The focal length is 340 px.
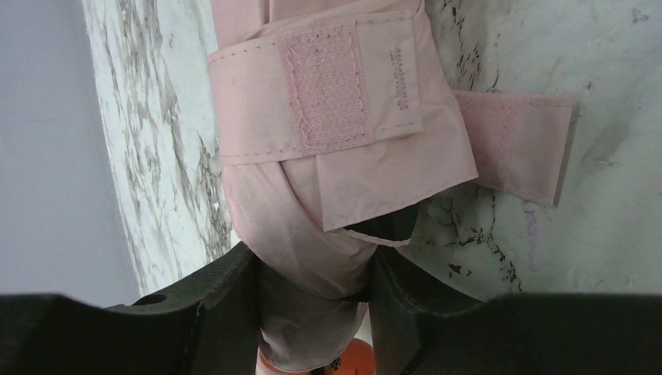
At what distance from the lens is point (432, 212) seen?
0.430ft

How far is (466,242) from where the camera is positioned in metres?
0.124

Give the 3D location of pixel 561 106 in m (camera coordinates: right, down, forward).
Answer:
(0.063, -0.023, 0.093)

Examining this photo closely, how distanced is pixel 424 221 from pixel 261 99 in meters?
0.081

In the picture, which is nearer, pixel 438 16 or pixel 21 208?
pixel 438 16

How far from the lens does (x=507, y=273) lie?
0.116 meters

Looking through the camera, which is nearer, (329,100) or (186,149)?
(329,100)

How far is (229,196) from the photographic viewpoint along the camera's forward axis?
0.101m

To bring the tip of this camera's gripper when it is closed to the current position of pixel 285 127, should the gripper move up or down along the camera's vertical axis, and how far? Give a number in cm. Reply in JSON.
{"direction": "up", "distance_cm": 3.5}

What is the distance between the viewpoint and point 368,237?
0.096 metres

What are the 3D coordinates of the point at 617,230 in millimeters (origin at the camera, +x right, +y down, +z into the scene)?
(77, 11, 91)

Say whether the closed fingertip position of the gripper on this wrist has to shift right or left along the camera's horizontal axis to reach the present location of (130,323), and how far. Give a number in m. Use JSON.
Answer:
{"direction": "left", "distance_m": 0.020}

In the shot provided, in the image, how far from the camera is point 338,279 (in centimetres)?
10.5

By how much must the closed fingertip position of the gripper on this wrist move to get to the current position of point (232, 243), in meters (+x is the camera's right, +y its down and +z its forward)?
(-0.072, 0.022, 0.114)

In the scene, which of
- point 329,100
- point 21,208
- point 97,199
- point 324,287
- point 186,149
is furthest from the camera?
point 97,199

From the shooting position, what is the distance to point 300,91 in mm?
84

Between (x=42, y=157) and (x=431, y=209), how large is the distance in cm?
53.6

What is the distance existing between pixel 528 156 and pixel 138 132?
379 millimetres

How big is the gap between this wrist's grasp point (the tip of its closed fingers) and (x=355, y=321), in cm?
4.2

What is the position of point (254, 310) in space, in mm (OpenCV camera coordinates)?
(-27, 40, 112)

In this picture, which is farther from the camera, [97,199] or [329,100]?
[97,199]

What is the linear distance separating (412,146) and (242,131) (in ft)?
0.149

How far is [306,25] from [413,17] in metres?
0.028

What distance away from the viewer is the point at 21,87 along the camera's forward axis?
0.410 m

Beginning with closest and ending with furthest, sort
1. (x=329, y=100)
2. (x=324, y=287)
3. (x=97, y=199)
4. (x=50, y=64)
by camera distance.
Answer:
(x=329, y=100) → (x=324, y=287) → (x=50, y=64) → (x=97, y=199)

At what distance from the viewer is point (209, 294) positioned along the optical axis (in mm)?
77

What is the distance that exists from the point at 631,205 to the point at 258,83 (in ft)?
0.333
